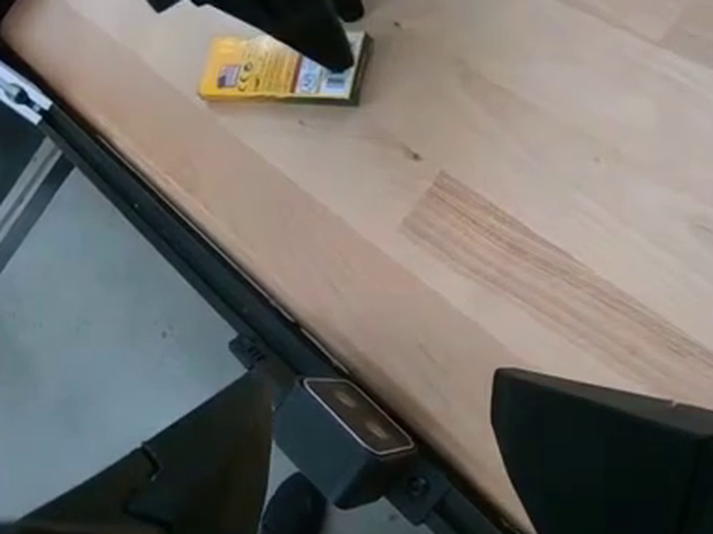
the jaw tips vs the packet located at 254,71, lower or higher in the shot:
lower
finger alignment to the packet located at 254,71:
left 0.057 m, up 0.054 m
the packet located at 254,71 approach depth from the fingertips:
0.264 m
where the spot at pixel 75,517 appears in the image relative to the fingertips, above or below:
below
